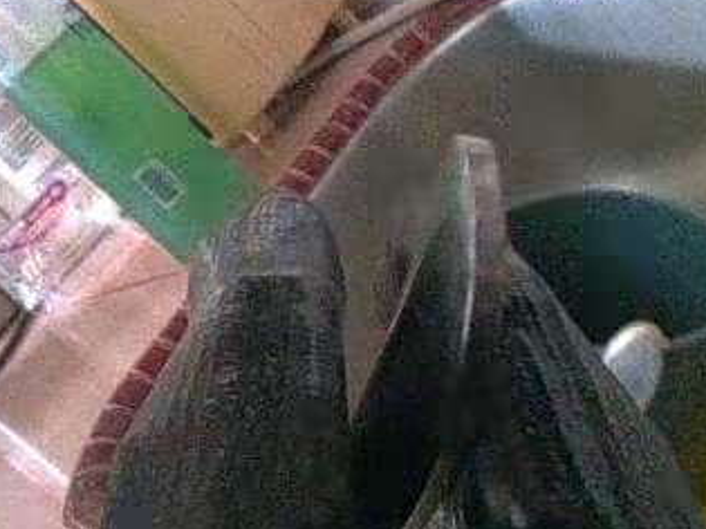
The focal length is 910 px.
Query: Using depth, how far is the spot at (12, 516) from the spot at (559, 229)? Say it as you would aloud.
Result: twenty-five centimetres
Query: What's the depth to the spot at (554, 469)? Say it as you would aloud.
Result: six centimetres
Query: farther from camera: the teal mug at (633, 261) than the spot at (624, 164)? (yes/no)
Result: no
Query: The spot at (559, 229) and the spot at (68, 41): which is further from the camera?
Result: the spot at (68, 41)
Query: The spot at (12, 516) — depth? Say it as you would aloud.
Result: thirty-eight centimetres
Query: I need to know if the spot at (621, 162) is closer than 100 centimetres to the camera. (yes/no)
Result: yes
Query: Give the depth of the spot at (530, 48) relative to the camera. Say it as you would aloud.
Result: forty-seven centimetres
